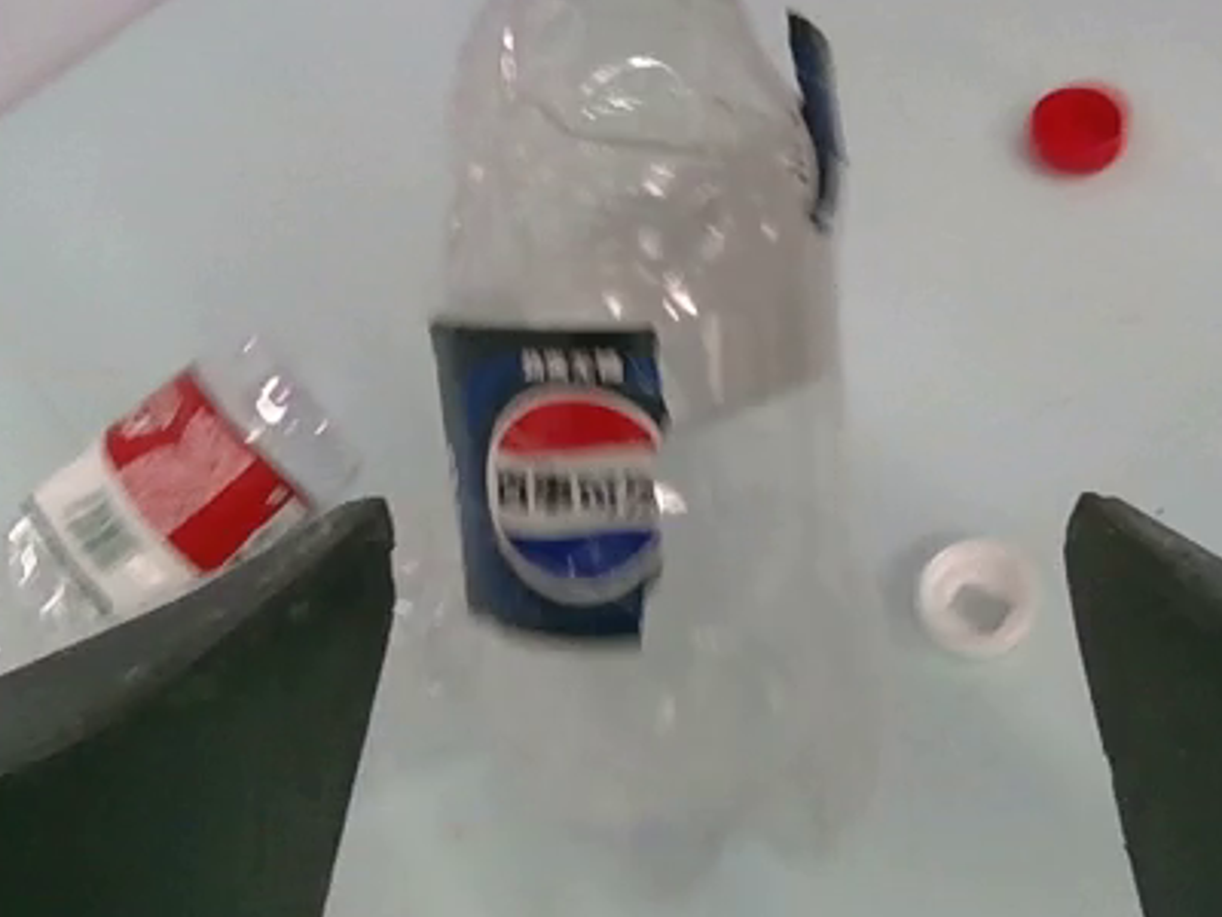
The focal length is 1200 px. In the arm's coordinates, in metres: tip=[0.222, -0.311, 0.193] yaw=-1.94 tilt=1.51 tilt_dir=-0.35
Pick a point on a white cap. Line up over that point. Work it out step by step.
White cap: at (976, 588)
Spot straight below the gripper: (922, 878)
Gap right in the image ~ 0.022 m
Gap up in the image ~ 0.074 m
Image right, in the arm's axes = (cos(yaw), sin(yaw)) = (cos(-1.94), sin(-1.94)) = (-0.361, -0.933)
Image up, in the arm's axes = (-sin(yaw), cos(yaw)) = (0.933, -0.361)
Move = gap right * image right + gap up * image up = 0.022 * (-0.361, -0.933) + 0.074 * (0.933, -0.361) = (0.061, -0.047) m
New position = tip + move = (0.222, -0.311) + (0.061, -0.047) = (0.283, -0.358) m
Length of the move = sqrt(0.061**2 + (-0.047)**2) = 0.077 m
Lined up before moving (within 0.02 m)? 0.077 >= 0.02, so no
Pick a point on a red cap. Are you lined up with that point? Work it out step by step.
Red cap: at (1079, 123)
Spot straight below the gripper: (922, 878)
Gap right in the image ~ 0.075 m
Gap up in the image ~ 0.227 m
Image right, in the arm's axes = (cos(yaw), sin(yaw)) = (cos(-1.94), sin(-1.94)) = (-0.361, -0.933)
Image up, in the arm's axes = (-sin(yaw), cos(yaw)) = (0.933, -0.361)
Move = gap right * image right + gap up * image up = 0.075 * (-0.361, -0.933) + 0.227 * (0.933, -0.361) = (0.185, -0.152) m
New position = tip + move = (0.222, -0.311) + (0.185, -0.152) = (0.407, -0.463) m
Length of the move = sqrt(0.185**2 + (-0.152)**2) = 0.239 m
Lined up (within 0.02 m)? 0.239 >= 0.02, so no
